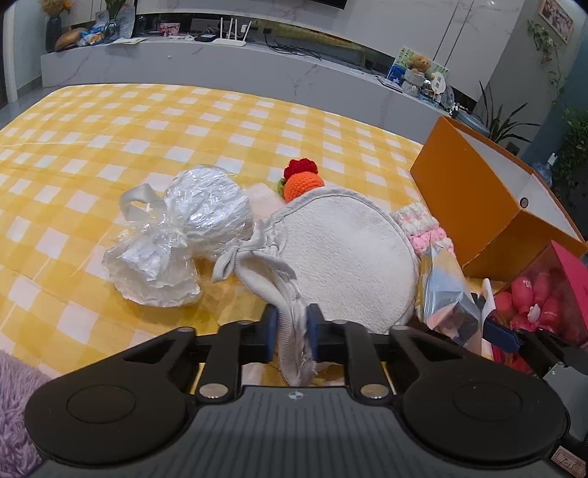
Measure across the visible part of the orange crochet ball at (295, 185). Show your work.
Real size ~ 3.8 cm
Edge pixels: (283, 191), (318, 175)
Size in the image = sqrt((318 - 283)**2 + (191 - 175)**2) = 38 px
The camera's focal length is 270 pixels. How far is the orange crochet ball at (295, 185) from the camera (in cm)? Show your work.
Depth = focal length * real size / size in the image = 270 * 3.8 / 38 = 27.0 cm
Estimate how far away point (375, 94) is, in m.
1.390
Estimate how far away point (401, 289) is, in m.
0.192
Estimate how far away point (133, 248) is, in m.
0.142
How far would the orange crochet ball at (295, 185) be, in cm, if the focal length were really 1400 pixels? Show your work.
Depth = focal length * real size / size in the image = 1400 * 3.8 / 38 = 140.0 cm
